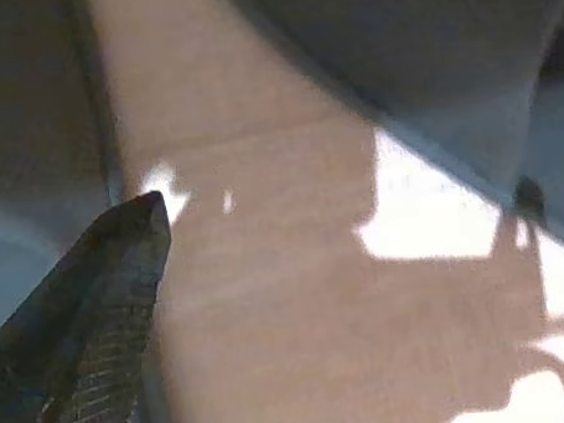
* **point 382,159 z distance from camera:** 25 cm
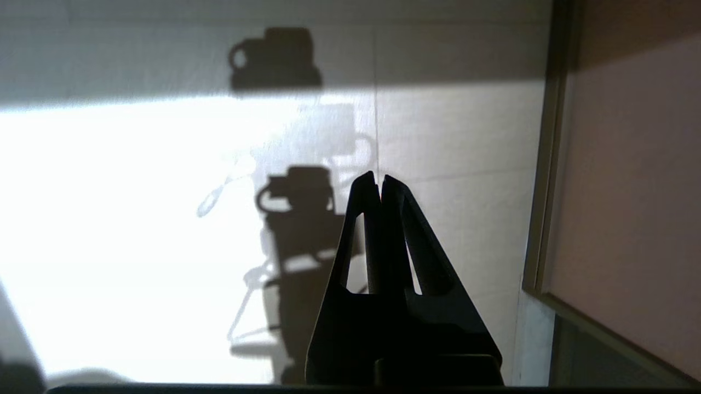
* **point 114,376 z distance from camera:** 42 cm
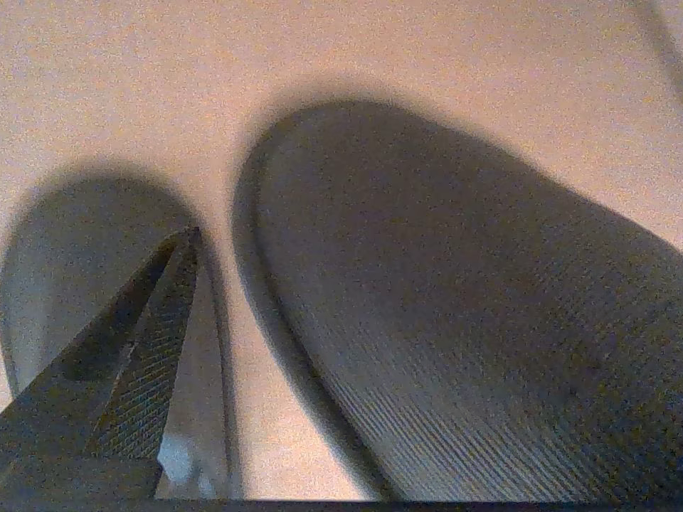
* **point 53,317 z distance from camera:** 22 cm
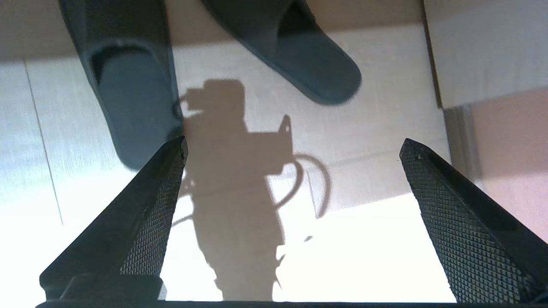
* **point 284,34 z distance from camera:** 34 cm
